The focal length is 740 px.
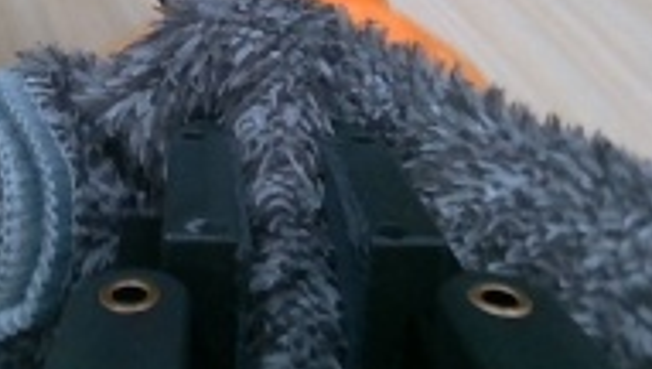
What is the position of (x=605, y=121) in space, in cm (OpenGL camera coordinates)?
(10.5, 2.5, -30.5)

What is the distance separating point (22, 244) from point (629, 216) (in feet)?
0.252

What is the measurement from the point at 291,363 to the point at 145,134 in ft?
0.136

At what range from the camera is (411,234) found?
0.078 meters

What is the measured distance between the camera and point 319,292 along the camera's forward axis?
0.293 ft

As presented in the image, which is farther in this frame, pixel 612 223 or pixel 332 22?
pixel 332 22

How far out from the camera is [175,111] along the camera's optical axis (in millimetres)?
111

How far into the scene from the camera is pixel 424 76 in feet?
0.413

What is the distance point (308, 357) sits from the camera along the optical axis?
85 millimetres

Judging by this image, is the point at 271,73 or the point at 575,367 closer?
the point at 575,367

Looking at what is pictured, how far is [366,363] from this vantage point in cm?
8.1

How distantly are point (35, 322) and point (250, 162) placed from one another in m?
0.034

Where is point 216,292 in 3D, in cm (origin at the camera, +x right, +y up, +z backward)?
(-1.1, -1.1, -7.6)

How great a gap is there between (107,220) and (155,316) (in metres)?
0.033

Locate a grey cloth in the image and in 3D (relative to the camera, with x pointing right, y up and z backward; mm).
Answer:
[517,210], at (25, -3, -104)

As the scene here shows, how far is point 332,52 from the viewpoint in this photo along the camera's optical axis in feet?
0.409

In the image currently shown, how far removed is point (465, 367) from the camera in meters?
0.067

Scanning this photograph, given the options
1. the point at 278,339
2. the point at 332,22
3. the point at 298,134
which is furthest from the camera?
the point at 332,22
